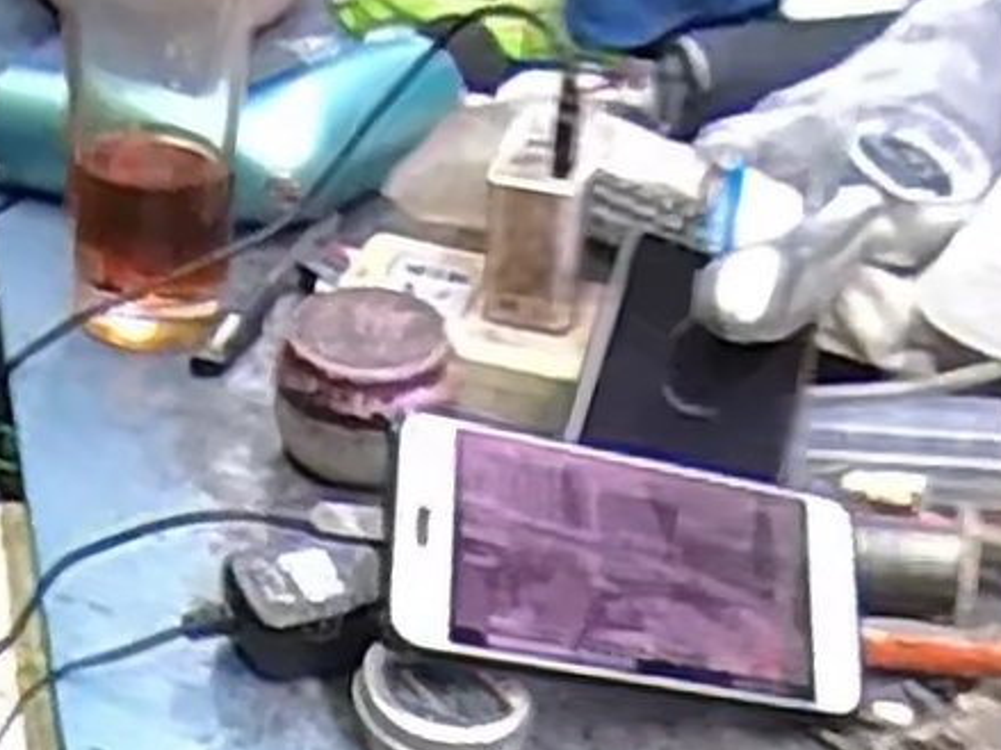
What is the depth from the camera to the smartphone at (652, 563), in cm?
50.9
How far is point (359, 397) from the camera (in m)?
0.560
